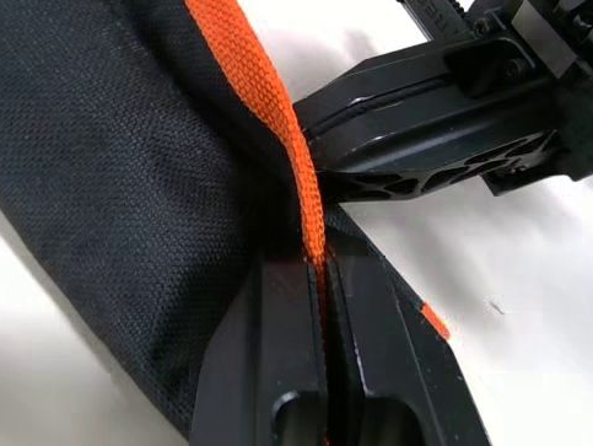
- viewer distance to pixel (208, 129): 10.1 centimetres
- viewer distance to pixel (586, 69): 10.4 centimetres
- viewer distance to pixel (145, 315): 8.8 centimetres
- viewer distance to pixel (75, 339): 9.7 centimetres
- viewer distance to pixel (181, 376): 8.9 centimetres
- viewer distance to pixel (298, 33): 16.7 centimetres
